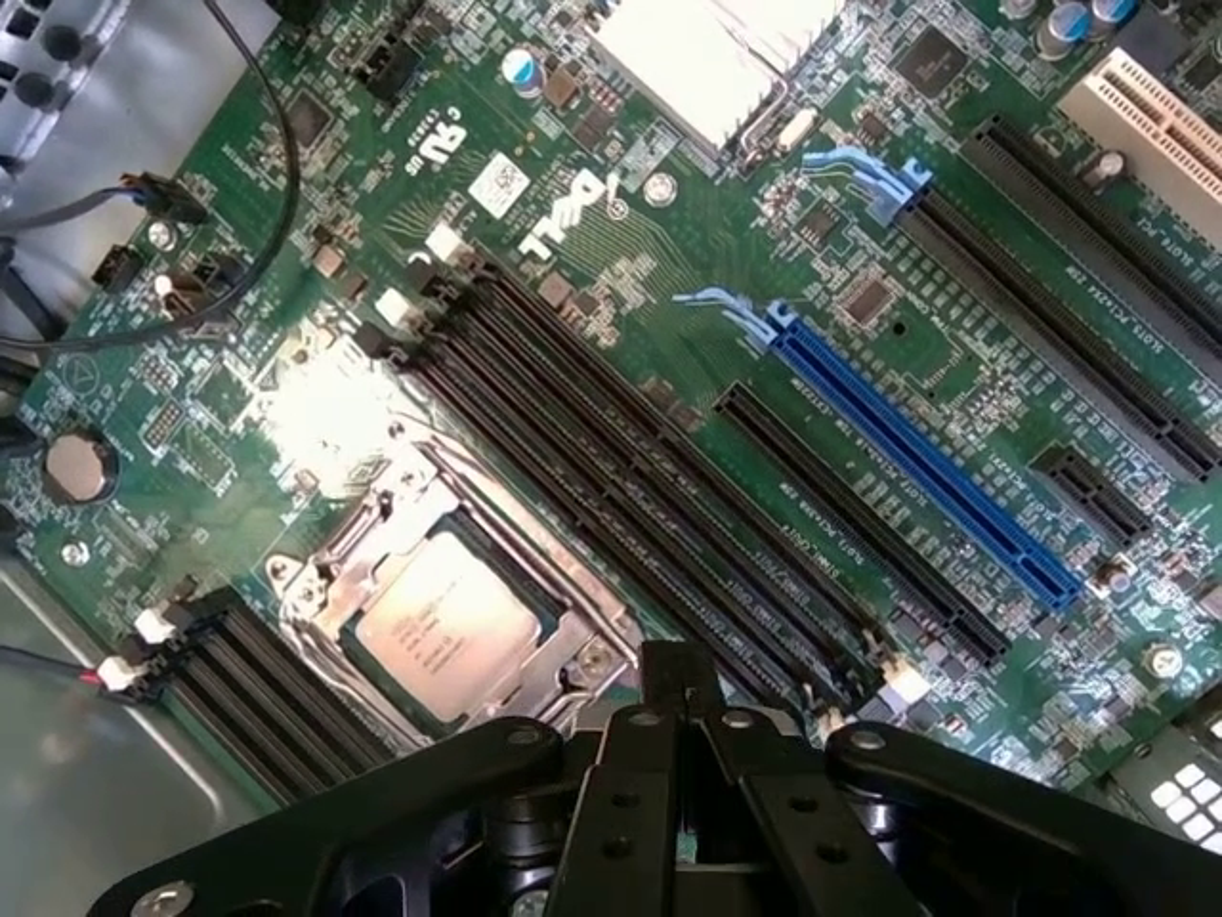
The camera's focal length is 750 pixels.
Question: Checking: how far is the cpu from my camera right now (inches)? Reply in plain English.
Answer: 7.9 in.

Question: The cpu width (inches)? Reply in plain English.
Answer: Somewhere near 1.5 in.

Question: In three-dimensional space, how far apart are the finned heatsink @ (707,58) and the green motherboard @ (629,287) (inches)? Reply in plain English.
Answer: About 2.2 in.

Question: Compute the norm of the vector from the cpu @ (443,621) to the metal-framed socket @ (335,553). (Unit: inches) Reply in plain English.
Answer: Somewhere around 1.4 in.

